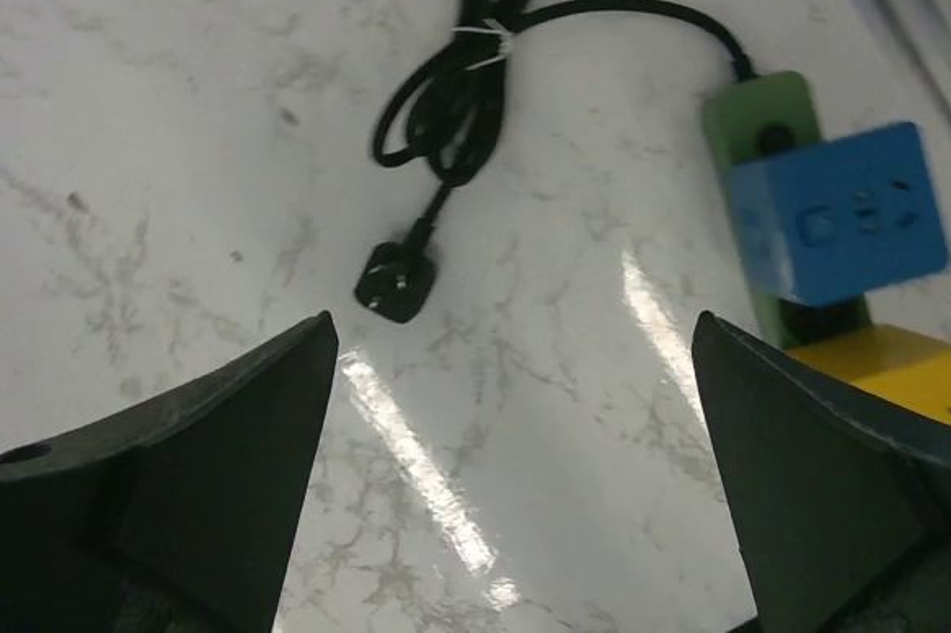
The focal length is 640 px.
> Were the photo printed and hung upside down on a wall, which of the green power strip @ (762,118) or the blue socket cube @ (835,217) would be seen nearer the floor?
the green power strip
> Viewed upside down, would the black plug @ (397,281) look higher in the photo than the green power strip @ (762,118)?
yes
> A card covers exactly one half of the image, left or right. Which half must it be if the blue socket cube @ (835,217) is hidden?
right
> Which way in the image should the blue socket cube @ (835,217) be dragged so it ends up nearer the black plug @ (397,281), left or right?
left
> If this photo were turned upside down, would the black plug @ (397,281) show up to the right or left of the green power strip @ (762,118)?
right
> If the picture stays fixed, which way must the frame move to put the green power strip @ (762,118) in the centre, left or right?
right
